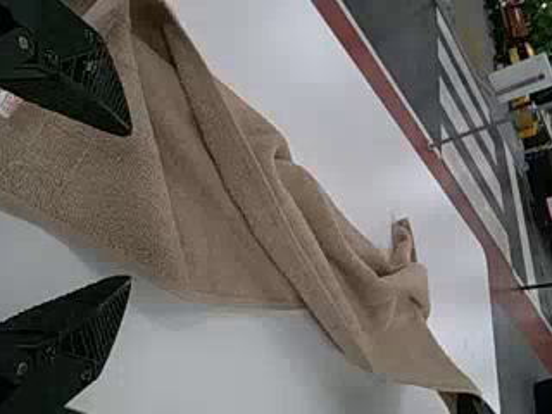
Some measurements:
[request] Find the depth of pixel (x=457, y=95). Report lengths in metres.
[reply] 5.25 m or so.
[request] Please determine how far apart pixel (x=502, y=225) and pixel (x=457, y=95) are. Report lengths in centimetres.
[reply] ~192 cm
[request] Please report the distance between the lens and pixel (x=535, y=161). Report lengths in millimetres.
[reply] It's 8090 mm away.
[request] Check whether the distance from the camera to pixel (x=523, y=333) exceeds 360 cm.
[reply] Yep.
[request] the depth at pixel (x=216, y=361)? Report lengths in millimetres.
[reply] Its depth is about 295 mm.
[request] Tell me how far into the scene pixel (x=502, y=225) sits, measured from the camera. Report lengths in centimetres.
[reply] Its depth is about 526 cm.
